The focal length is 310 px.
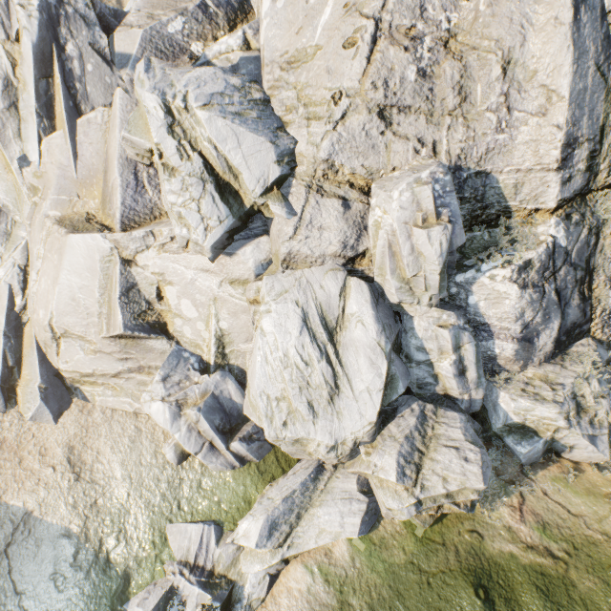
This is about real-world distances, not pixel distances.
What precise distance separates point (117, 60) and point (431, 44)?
1058cm

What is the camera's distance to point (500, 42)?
8305mm

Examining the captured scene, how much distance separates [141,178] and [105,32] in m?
5.23

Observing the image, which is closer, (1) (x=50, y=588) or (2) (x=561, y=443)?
(2) (x=561, y=443)

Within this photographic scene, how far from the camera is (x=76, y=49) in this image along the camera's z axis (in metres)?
10.8

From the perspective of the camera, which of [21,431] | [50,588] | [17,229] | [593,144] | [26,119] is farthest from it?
[17,229]

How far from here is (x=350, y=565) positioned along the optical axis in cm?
936

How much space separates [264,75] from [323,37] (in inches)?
85.5

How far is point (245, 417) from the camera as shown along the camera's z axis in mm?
11812

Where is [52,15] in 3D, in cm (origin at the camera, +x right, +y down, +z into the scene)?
(-876, -1001, 1055)

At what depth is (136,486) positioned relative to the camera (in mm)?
11742

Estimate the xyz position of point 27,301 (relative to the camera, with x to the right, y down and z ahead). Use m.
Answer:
(-12.13, -0.19, 13.31)

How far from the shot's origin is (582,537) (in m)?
8.58

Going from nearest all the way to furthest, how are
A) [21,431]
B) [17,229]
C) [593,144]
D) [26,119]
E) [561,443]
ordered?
[593,144]
[561,443]
[26,119]
[21,431]
[17,229]

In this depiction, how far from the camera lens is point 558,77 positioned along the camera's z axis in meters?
8.05

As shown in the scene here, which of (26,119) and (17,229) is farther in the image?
(17,229)

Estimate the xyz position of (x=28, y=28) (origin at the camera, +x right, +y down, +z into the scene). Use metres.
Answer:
(-9.66, -9.66, 10.64)

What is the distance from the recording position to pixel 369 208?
31.7 feet

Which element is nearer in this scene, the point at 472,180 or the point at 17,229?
the point at 472,180

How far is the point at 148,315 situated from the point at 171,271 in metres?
2.02

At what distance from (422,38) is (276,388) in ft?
37.1

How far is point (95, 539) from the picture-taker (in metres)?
11.0

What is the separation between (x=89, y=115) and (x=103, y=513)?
48.6 feet
